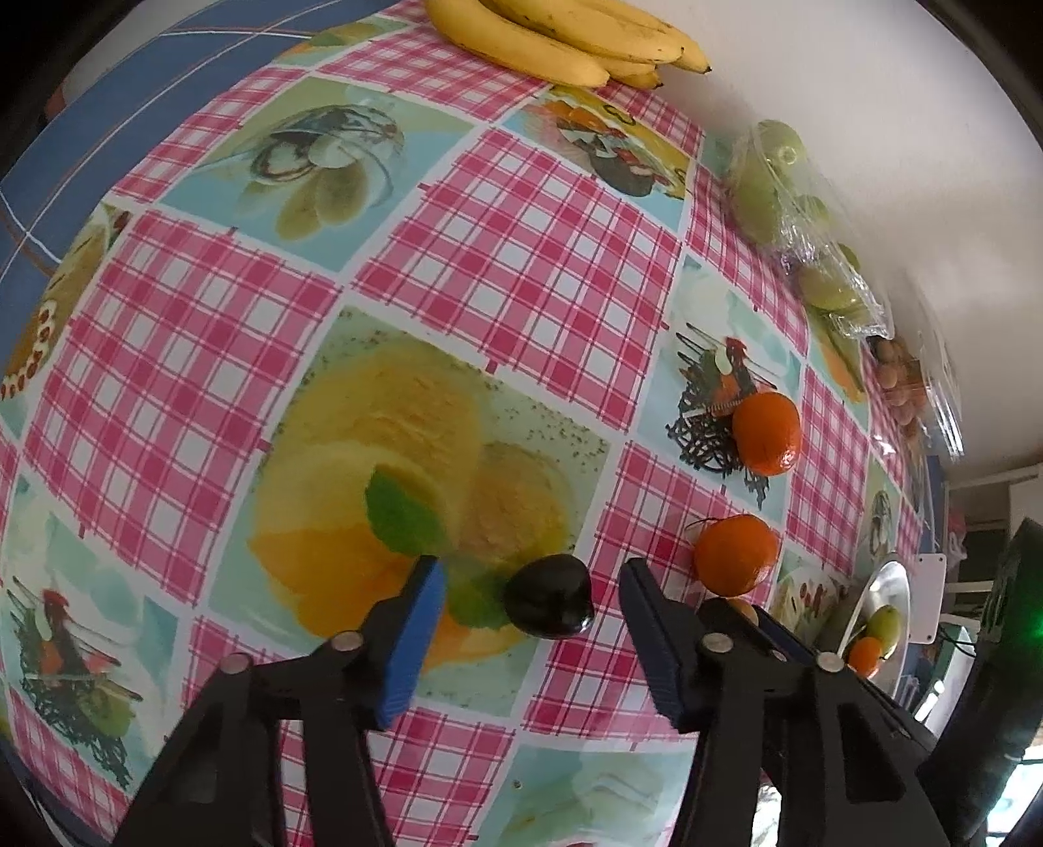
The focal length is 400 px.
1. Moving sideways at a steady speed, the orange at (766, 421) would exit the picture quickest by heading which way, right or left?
right
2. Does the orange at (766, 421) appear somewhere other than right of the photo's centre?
no
